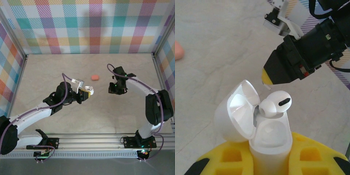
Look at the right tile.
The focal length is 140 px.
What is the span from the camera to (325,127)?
0.39 m

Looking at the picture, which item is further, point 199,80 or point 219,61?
point 219,61

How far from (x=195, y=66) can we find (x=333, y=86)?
0.46 metres

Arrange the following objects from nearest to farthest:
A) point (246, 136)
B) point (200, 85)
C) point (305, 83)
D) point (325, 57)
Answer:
point (246, 136) → point (325, 57) → point (200, 85) → point (305, 83)

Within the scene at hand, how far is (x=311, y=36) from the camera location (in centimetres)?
21.1

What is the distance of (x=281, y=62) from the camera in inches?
9.01

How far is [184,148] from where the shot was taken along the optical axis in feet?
0.73

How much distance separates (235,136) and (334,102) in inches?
18.90

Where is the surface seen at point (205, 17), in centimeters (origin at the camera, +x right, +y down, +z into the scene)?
(-16.1, -19.8, 40.7)

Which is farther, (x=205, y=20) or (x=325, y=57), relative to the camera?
(x=205, y=20)

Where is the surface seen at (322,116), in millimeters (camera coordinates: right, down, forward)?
(174, 83, 405)

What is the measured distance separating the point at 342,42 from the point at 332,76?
40.4 centimetres

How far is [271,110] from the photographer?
0.09 m

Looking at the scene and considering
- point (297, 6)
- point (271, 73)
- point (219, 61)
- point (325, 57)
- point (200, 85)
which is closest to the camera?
point (325, 57)

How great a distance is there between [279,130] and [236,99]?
1.10 inches

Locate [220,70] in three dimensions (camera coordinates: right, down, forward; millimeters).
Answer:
(-96, -38, 332)

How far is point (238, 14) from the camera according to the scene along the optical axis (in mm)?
492

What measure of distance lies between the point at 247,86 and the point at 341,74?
0.66 meters

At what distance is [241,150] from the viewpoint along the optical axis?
67 millimetres

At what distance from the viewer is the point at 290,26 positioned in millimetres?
224

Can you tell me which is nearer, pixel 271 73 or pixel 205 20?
pixel 271 73

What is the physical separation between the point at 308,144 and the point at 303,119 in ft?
1.04

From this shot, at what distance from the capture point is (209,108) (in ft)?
0.90
